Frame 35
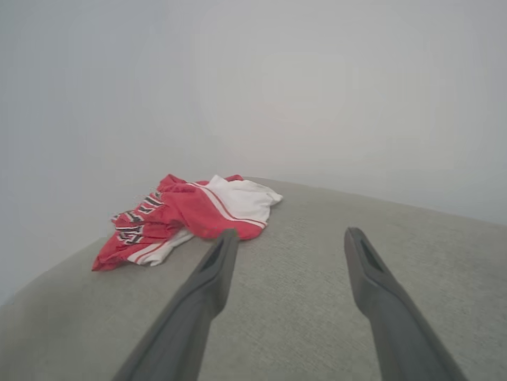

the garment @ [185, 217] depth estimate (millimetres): 356
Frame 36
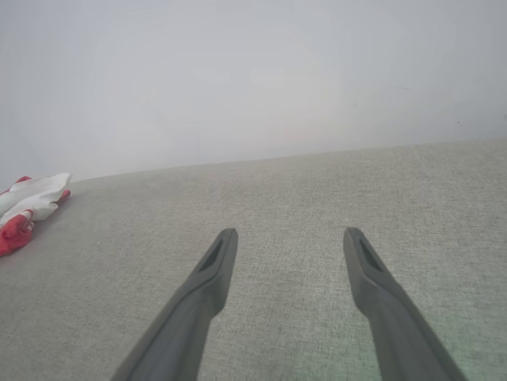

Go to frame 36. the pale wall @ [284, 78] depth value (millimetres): 436
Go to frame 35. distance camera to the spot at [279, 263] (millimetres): 303
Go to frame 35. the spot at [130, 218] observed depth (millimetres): 376
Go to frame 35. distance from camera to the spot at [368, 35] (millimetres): 423
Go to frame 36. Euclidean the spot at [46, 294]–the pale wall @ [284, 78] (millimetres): 412
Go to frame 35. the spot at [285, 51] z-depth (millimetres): 553
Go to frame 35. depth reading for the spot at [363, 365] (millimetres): 185
